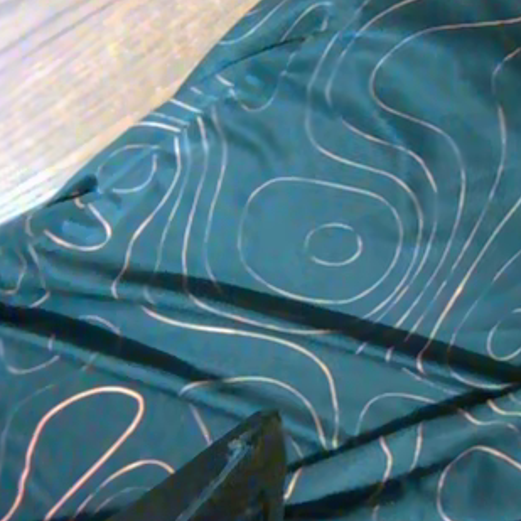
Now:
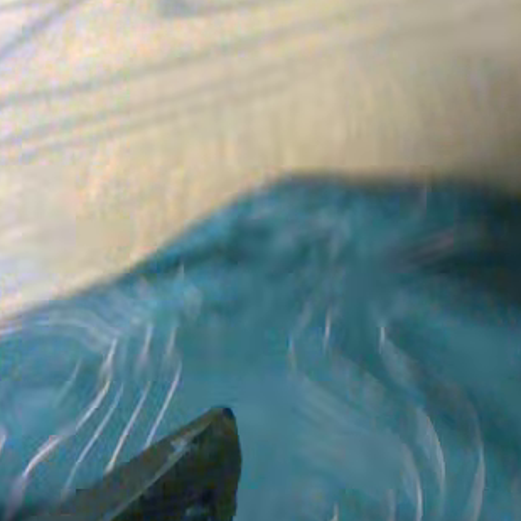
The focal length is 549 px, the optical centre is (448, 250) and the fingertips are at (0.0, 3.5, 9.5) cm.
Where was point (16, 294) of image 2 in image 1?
[75, 150]
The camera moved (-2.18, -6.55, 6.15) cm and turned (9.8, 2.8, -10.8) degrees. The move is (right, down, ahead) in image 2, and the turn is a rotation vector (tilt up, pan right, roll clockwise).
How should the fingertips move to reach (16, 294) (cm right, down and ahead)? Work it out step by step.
Same point in image 1: (75, 150)
Lens distortion: small
With the camera's turn undone = (75, 150) rotated by (-9.8, -2.8, 10.8) degrees = (63, 172)
Disparity in y = 172 - 294 = -122 px
Pixels from centre = 172 - 250 = -78 px
Depth = (focal length * move down - pixels from centre * move ahead) / disparity = (549 * (-6.55) - (-78) * 6.15) / (-122) = (-3595.95 - (-479.7)) / (-122) = -3116.25 / (-122) = 25.5 cm
Right of the camera ≈ -20.3 cm
Down from the camera ≈ 2.1 cm
From the fingertips = (right, down, depth) - fingertips = (-20.3, 2.1, 25.5) - (0.0, 3.5, 9.5) = (-20.3, -1.4, 16.0) cm
Between the fingers? no
